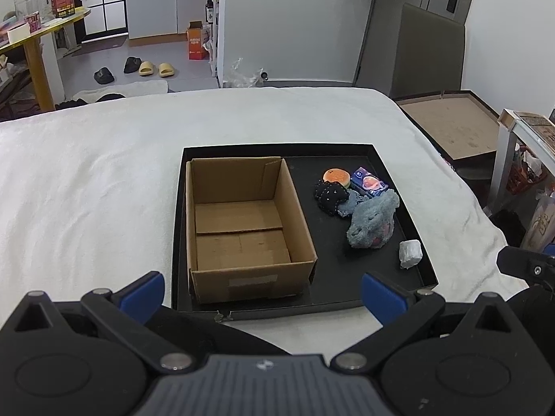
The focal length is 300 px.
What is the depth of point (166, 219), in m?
0.481
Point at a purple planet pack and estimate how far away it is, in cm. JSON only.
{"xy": [370, 184], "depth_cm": 54.0}
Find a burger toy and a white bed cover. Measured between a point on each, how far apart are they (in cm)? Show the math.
Burger toy: pixel (337, 176), depth ≈ 53.5 cm
White bed cover: pixel (66, 184), depth ≈ 52.2 cm
Difference across the image ≈ 53.9 cm
Depth difference = 53.5 − 52.2 = 1.3 cm
Distance = √(difference across the image² + depth difference²) = √(53.9² + 1.3²) = 53.9 cm
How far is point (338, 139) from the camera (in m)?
0.685
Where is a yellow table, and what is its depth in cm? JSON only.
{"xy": [35, 37], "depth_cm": 66.0}
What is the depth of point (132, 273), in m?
0.404
